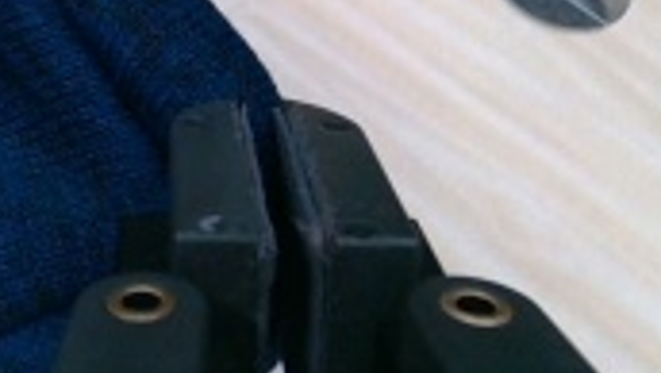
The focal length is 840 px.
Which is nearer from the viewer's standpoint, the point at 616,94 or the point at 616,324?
the point at 616,324

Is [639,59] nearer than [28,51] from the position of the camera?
No

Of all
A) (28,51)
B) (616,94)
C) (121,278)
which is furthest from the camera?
(616,94)

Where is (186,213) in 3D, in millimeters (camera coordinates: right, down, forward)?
(-13, 2, 77)

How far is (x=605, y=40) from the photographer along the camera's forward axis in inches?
11.87

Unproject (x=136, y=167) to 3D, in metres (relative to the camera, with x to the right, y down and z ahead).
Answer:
(-0.024, -0.002, 0.100)

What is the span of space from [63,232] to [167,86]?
2.2 cm

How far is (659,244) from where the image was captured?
268 mm

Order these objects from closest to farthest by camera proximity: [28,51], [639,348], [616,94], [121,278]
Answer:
[121,278]
[28,51]
[639,348]
[616,94]

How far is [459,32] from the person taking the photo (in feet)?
0.95

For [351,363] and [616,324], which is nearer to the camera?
[351,363]

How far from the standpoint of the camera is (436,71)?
28.1 cm

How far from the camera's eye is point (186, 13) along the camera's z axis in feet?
0.36

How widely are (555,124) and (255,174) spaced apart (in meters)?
0.21

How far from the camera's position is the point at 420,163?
26.3 centimetres

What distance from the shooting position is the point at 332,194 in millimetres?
84

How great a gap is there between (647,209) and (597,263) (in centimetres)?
2.7

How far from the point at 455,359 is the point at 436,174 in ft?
0.65

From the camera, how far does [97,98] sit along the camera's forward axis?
0.10 metres

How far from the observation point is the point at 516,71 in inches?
11.34

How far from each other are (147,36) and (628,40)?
238 mm

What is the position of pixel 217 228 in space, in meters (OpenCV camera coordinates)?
(-0.010, 0.004, 0.075)
